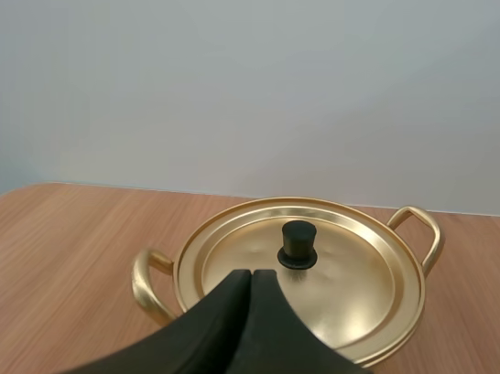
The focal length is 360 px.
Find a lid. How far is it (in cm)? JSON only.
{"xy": [352, 279], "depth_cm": 21.5}
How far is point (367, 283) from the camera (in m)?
0.216
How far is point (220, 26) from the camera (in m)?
0.345
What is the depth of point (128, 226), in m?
0.380
